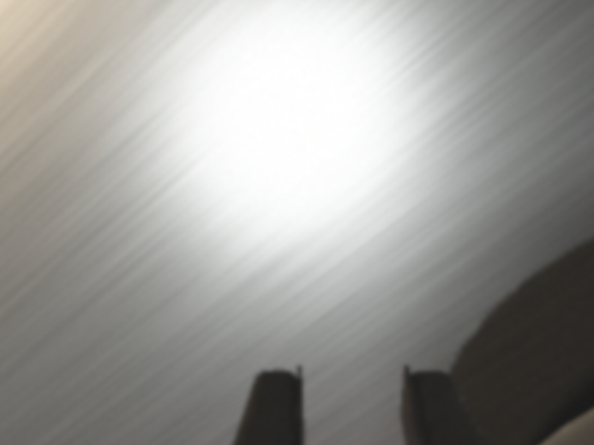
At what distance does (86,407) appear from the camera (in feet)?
0.921

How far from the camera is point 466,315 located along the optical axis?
26.4 centimetres

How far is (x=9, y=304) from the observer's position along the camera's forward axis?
0.261m

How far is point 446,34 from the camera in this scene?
22.2cm

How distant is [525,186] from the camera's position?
0.798 feet

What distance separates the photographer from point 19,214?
246mm
